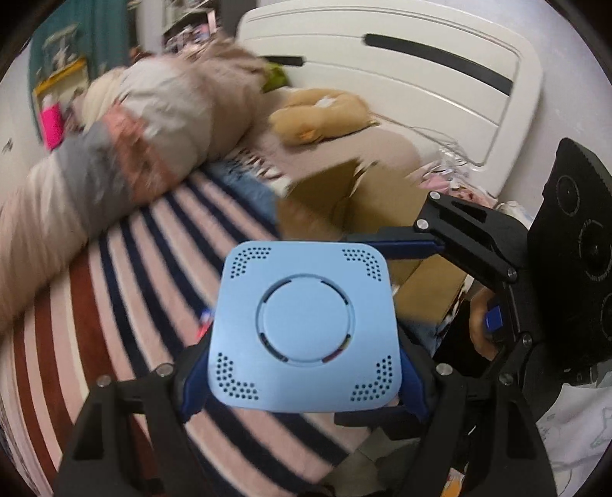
What's the distance from my viewpoint to pixel 294,342 in centimeters?
around 8.8 centimeters
Depth to pixel 178,239, please. (in centimeters)
around 43.1 centimeters
From where this photo was taken, how far away is pixel 172,422 in centimeters?
around 4.8 centimeters
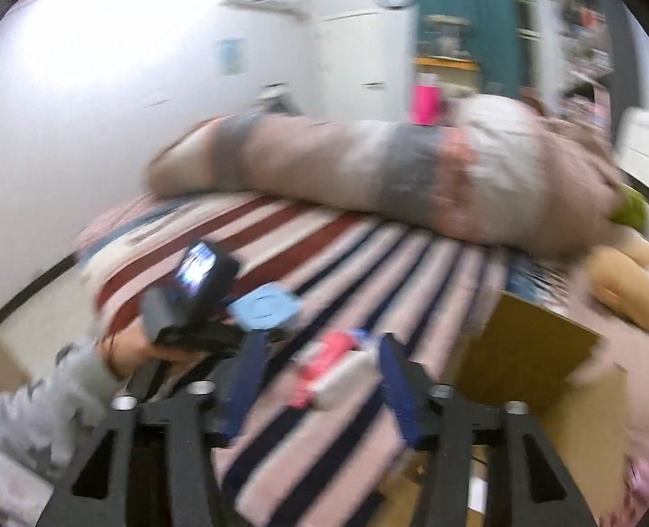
What's the distance from my viewpoint to pixel 426,257 in centimeters?
around 55.4 centimeters
Depth to pixel 225,69, please. (in centimeters)
around 198.5 centimeters
From where this photo was taken, how far away is pixel 396,359 in centimeters?
around 9.0 centimeters
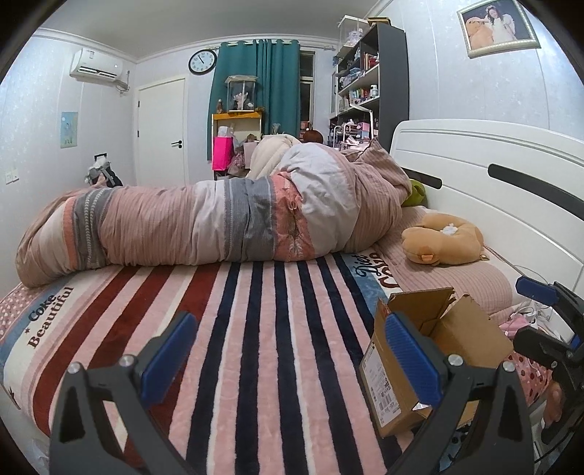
What's the distance from my viewpoint to pixel 175,75 in centimeters?
around 211.8 centimeters
Depth to pixel 160,407, please. (in centimeters)
around 24.5 centimeters
From where this photo was taken, how far away is pixel 248,60 in centimeters?
around 210.0 centimeters
